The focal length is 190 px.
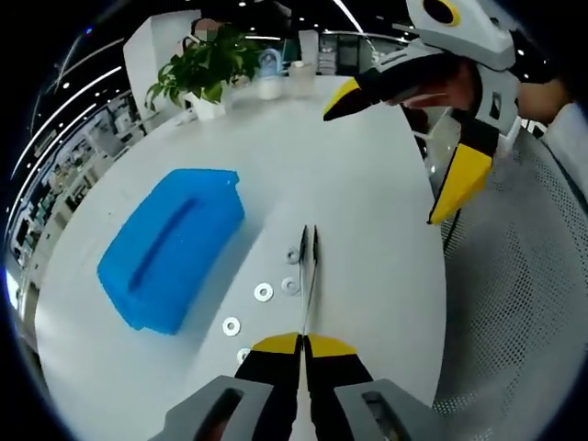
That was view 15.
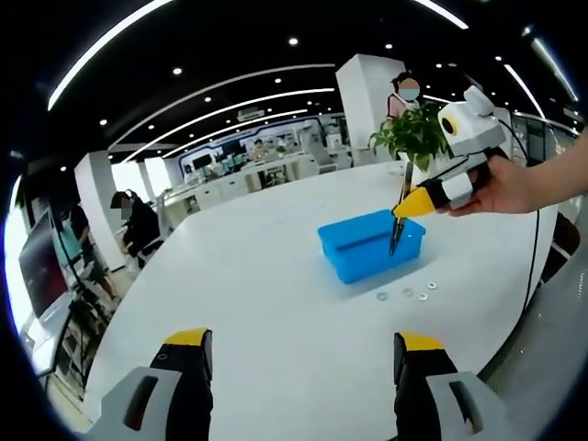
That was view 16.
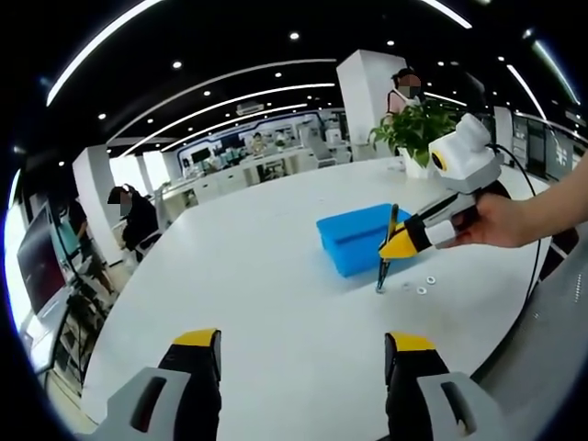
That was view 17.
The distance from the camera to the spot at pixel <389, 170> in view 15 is 25 cm.
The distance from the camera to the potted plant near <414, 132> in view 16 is 53 cm.
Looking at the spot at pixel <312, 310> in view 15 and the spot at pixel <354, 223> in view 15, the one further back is the spot at pixel <354, 223> in view 15.
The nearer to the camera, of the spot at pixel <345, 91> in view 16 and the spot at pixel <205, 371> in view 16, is the spot at pixel <205, 371> in view 16.
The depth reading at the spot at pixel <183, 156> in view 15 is 35 cm.
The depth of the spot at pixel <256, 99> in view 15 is 60 cm.
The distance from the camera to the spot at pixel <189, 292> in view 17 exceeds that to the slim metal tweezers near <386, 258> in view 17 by 11 cm.
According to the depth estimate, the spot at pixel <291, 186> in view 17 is 87 cm from the camera.
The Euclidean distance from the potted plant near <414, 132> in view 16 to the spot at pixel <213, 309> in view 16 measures 78 cm.
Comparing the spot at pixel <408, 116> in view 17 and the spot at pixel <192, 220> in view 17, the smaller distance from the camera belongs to the spot at pixel <408, 116> in view 17.
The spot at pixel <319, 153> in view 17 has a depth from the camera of 247 cm.
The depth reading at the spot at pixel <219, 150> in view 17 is 484 cm.
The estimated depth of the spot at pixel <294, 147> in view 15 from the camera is 30 cm.
